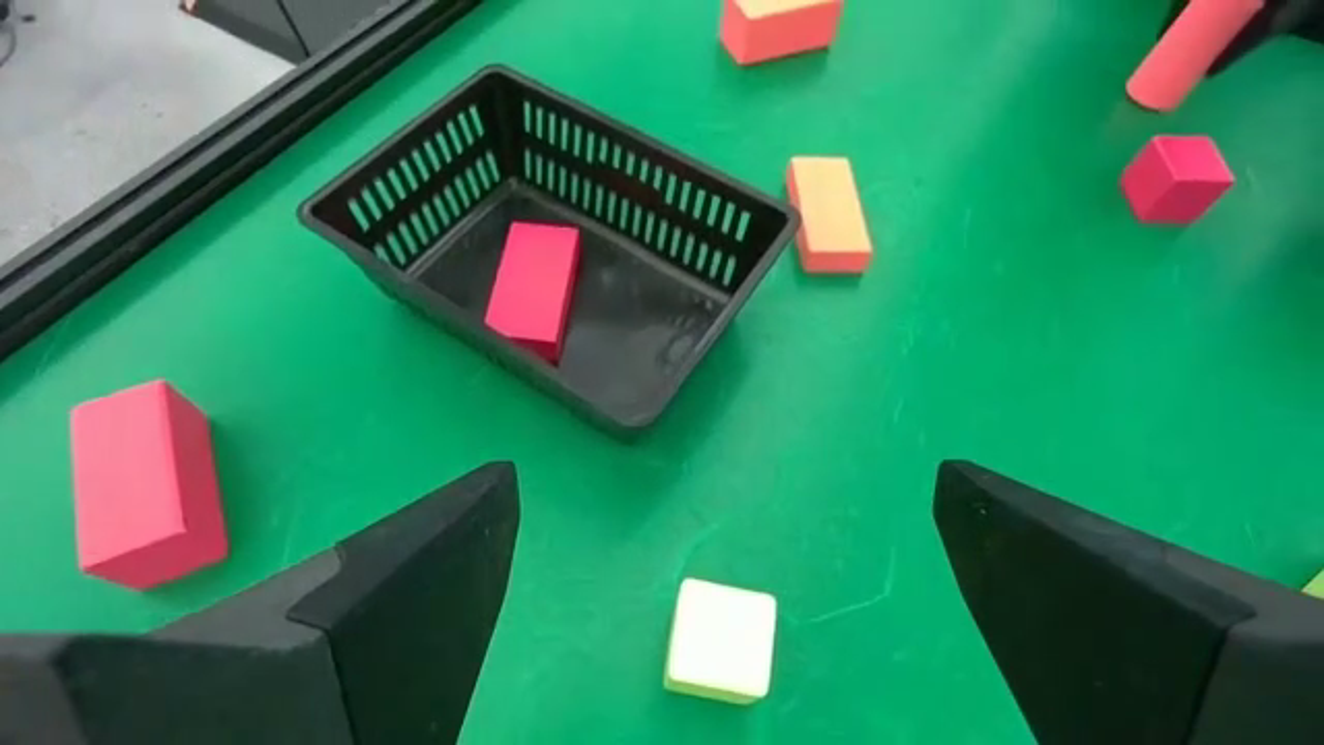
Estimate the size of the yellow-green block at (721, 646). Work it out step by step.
Real size: about 3.3 cm
Edges: (713, 698), (732, 586)
Size in pixels = sqrt((732 - 713)^2 + (698 - 586)^2) = 114 px
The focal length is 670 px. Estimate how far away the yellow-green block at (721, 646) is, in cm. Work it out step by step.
Distance from the camera = focal length * real size / size in pixels = 670 * 3.3 / 114 = 19.4 cm
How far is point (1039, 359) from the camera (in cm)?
29.5
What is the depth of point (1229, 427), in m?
0.282
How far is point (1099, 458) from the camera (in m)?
0.272
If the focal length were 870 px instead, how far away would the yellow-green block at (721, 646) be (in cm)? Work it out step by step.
Distance from the camera = focal length * real size / size in pixels = 870 * 3.3 / 114 = 25.2 cm
